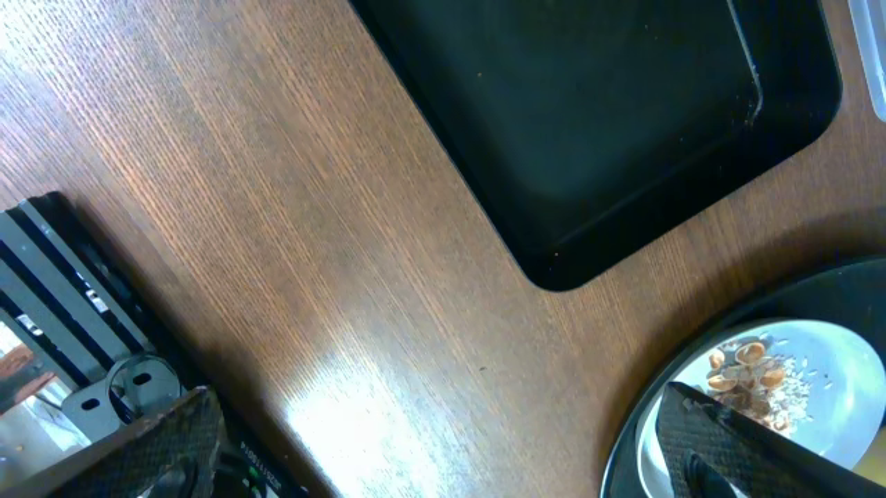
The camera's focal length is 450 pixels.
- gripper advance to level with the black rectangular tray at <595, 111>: 0.200 meters
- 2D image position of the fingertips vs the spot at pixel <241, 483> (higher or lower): Higher
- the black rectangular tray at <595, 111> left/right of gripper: Right
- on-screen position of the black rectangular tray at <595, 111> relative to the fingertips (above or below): Above
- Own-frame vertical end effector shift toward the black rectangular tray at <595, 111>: Up
